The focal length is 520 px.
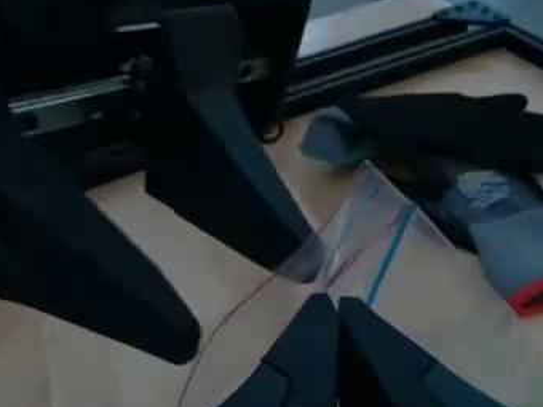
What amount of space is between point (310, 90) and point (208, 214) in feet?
1.29

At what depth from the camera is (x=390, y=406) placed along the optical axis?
6.1 cm

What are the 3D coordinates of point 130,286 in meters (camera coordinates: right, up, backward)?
(-0.027, -0.016, -0.098)

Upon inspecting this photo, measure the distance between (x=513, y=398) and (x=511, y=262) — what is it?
0.09 m

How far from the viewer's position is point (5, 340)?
0.36 m

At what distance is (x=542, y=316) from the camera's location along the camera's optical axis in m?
0.32

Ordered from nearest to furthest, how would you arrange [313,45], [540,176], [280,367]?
[280,367] → [540,176] → [313,45]

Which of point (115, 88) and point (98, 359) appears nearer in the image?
point (115, 88)

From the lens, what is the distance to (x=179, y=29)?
0.458 ft

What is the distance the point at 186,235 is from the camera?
41.4cm

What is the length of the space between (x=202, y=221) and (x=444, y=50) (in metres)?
0.48

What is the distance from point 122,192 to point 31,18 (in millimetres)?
336

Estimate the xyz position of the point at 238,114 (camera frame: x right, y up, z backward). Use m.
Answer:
(-0.009, 0.024, -0.141)

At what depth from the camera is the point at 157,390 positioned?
1.034ft

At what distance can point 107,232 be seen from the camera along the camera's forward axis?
0.10m

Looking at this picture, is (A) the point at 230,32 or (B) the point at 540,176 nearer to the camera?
(A) the point at 230,32

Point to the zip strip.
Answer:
(395, 243)

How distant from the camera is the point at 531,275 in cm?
32.1
